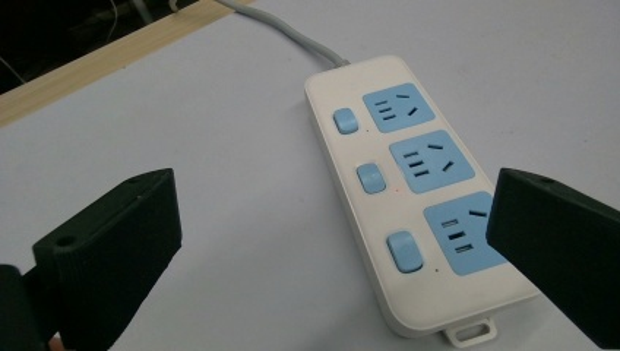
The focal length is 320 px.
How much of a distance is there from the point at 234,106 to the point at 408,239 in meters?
0.174

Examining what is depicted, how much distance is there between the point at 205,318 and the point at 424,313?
110 millimetres

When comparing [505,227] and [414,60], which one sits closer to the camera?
[505,227]

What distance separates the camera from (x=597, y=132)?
0.198 metres

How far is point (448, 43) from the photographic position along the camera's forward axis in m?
0.263

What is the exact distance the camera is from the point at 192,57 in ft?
0.975

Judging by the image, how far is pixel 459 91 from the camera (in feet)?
0.761

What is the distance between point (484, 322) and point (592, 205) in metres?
0.099

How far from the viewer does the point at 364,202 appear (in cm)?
16.0

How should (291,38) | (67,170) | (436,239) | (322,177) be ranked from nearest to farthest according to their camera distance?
(436,239) → (322,177) → (67,170) → (291,38)

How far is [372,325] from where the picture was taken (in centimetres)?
15.5

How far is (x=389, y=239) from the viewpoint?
146 mm

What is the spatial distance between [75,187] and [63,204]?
0.52 inches

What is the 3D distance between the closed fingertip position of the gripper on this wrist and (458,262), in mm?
70

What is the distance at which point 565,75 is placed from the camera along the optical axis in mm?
228

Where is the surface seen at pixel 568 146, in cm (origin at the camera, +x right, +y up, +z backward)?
(16.0, 1.8, -19.5)

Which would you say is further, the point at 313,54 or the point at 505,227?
the point at 313,54

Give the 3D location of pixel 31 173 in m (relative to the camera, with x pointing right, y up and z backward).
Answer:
(-0.214, 0.002, -0.241)

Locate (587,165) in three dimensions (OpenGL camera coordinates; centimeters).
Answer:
(16.4, 0.6, -18.6)

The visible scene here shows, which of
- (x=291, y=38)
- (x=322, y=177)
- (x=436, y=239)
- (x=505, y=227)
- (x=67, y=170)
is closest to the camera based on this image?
(x=505, y=227)

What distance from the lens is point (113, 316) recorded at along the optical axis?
2.55 inches

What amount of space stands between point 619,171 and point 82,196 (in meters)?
0.342

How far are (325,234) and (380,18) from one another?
21.9 cm

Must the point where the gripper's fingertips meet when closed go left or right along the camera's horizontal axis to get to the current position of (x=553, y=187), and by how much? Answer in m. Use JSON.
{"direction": "right", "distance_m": 0.049}

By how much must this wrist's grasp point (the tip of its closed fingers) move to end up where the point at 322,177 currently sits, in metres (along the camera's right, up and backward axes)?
(-0.002, 0.001, -0.095)

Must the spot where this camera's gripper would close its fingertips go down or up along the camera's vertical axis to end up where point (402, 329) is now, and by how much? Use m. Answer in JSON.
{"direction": "down", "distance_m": 0.063}

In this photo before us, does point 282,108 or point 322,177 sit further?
point 282,108
